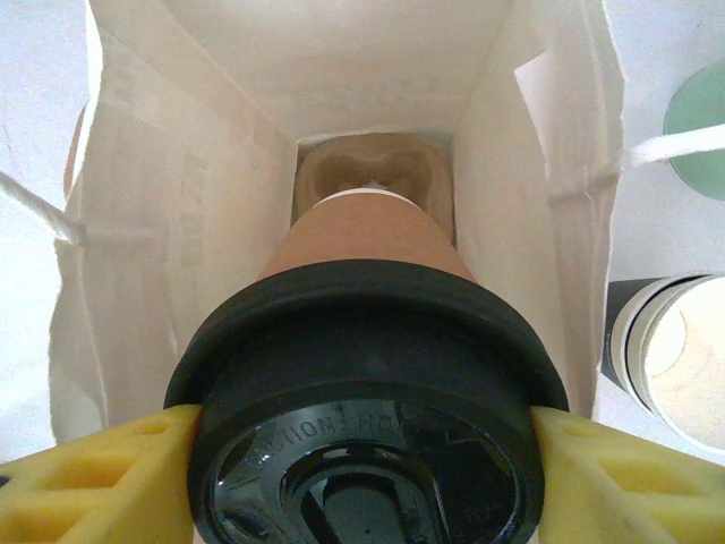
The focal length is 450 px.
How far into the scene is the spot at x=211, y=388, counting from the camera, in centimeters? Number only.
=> 8.8
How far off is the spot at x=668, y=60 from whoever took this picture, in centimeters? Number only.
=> 33.5
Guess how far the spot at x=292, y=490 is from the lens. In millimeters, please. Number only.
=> 75
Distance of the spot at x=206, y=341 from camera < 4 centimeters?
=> No
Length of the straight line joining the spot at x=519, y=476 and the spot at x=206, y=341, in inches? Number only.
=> 2.4
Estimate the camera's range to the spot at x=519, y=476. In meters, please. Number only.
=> 0.077
